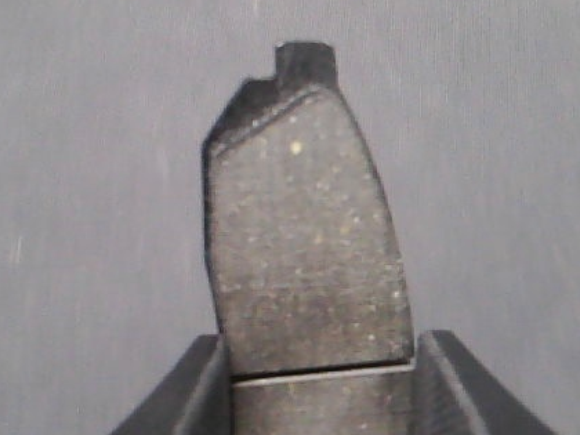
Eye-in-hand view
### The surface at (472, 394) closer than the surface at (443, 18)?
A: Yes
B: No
A

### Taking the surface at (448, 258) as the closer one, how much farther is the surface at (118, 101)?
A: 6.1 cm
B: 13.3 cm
A

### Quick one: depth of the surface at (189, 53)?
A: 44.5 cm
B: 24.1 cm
A

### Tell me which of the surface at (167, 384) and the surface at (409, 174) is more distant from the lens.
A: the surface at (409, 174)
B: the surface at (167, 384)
A

